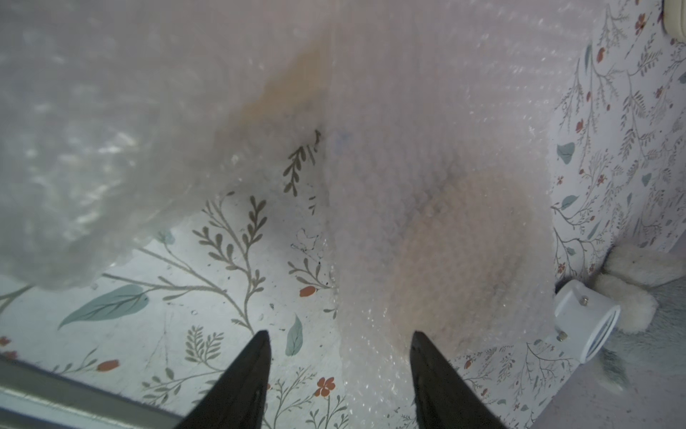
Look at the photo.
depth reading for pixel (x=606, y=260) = 35.8 centimetres
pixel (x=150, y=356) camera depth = 13.0 centimetres
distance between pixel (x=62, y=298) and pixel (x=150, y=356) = 4.9 centimetres
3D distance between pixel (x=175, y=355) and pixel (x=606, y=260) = 54.0 centimetres
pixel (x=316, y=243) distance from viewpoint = 15.2 centimetres
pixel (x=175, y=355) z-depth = 13.6 centimetres
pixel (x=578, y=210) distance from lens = 28.1 centimetres
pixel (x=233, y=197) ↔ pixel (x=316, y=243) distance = 5.5 centimetres
